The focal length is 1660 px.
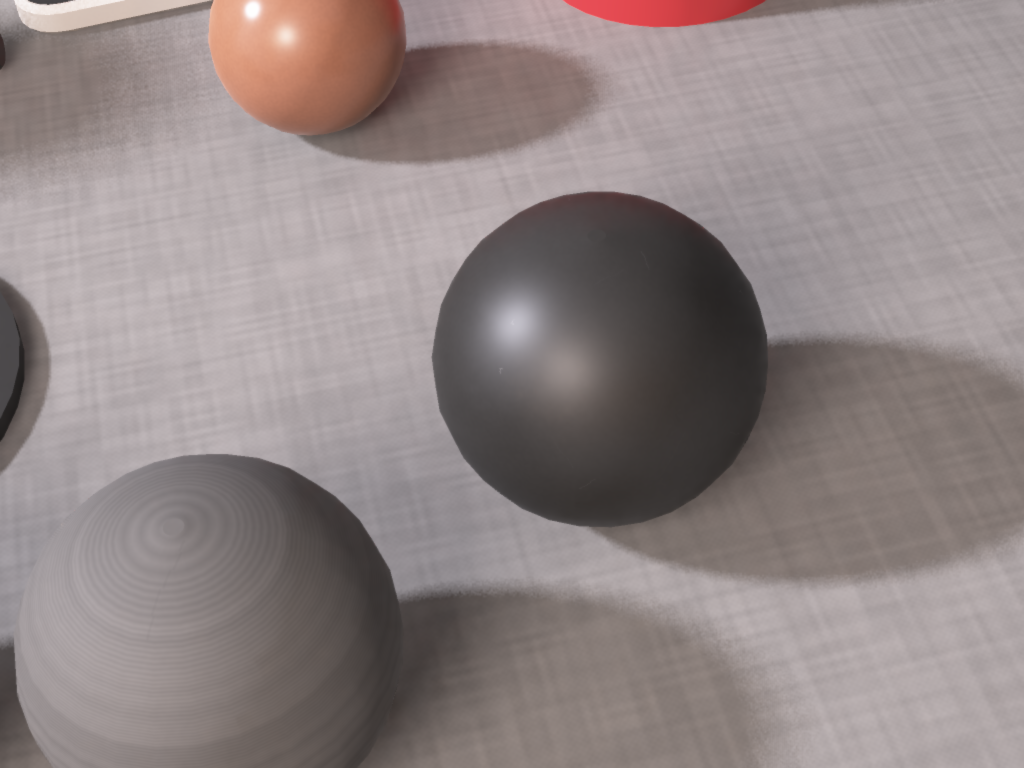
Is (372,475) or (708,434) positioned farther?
(372,475)

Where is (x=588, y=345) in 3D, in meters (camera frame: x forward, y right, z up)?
(0.254, 0.012, 0.006)

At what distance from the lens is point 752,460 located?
303 millimetres

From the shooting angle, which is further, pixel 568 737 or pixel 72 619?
pixel 568 737

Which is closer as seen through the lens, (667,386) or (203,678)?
(203,678)

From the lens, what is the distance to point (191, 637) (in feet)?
0.721

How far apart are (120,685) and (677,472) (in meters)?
0.093

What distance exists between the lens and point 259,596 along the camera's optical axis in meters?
0.223

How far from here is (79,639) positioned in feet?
0.731

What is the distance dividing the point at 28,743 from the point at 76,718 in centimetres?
5.3

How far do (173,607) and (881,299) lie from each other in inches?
6.56

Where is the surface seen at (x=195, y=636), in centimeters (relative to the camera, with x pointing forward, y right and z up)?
(22.0, -4.2, -3.3)

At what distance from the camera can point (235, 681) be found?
0.723ft

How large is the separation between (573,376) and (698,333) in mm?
21

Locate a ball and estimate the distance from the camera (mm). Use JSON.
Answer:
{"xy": [600, 359], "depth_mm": 254}

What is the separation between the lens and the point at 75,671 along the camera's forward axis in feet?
0.731

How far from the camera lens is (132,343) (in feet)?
1.088

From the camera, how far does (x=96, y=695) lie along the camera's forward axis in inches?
8.72
